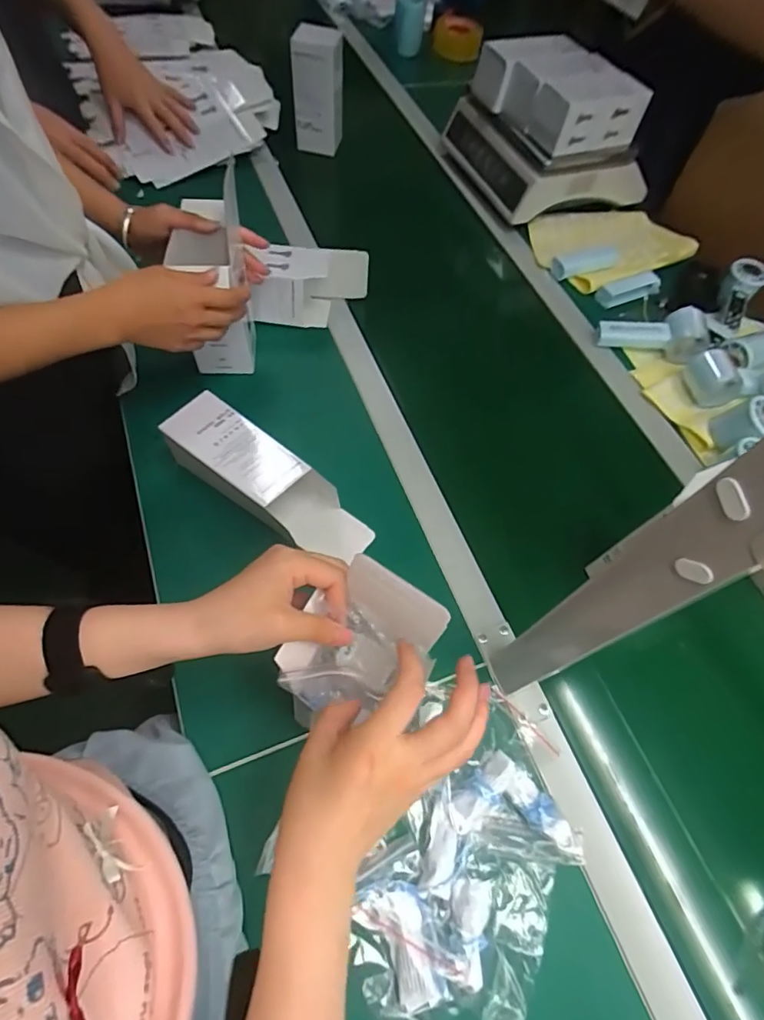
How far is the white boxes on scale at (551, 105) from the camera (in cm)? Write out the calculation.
Opposite edges: (483, 44), (632, 142)
True span ≈ 30.0 cm
Span in pixels = sqrt((632 - 483)^2 + (142 - 44)^2) = 178 px
Focal length ≈ 500 px
Distance from the camera = focal length * true span / span in pixels = 500 * 30.0 / 178 = 84.3 cm
